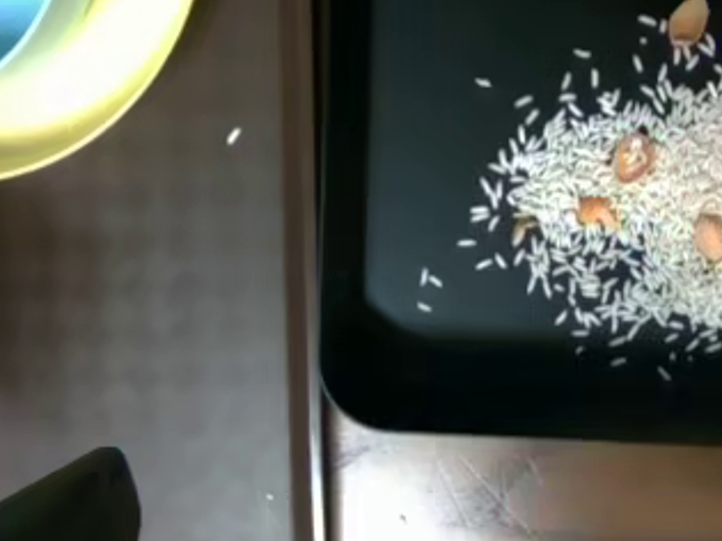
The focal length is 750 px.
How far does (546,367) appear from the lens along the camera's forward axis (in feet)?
0.932

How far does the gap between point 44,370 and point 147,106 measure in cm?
11.0

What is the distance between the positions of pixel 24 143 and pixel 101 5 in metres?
0.057

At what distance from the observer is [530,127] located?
0.270 m

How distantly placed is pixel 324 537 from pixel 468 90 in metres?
0.182

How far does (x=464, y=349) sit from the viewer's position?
28.7 centimetres

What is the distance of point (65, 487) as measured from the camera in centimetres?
8.9

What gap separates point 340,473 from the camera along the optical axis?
0.998 ft

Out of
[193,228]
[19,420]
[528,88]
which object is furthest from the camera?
[19,420]

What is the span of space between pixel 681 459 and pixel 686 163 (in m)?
0.118

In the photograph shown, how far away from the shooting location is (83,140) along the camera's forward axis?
271 millimetres

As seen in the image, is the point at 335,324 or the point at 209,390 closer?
the point at 335,324

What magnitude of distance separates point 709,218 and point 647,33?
73 millimetres

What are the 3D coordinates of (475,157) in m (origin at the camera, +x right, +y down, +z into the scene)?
(0.043, -0.042, 0.274)

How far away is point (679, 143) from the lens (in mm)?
262

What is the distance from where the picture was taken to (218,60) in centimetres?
28.1

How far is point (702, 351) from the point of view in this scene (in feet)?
0.902

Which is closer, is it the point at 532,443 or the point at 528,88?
the point at 528,88

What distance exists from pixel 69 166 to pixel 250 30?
8.5 centimetres

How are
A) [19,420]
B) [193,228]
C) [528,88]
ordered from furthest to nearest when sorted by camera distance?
[19,420] → [193,228] → [528,88]

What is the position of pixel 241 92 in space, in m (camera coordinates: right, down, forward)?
(-0.043, -0.066, 0.281)

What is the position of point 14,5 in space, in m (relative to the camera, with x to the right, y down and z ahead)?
(-0.123, -0.096, 0.282)

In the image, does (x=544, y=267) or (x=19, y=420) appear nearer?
(x=544, y=267)
